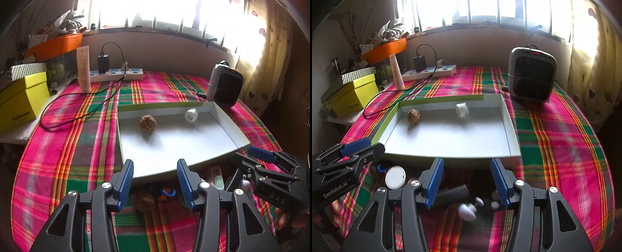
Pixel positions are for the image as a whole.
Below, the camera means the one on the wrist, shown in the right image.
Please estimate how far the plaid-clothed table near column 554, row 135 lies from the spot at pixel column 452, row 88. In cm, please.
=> They're about 29.5 centimeters apart.
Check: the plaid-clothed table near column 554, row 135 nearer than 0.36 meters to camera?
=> yes
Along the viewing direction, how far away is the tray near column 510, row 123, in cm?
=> Roughly 18.0 centimeters.
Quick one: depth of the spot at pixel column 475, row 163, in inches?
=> Maybe 5.7 inches.
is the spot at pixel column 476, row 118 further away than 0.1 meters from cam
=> yes
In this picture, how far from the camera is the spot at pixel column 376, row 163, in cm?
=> Approximately 15.1 centimeters.
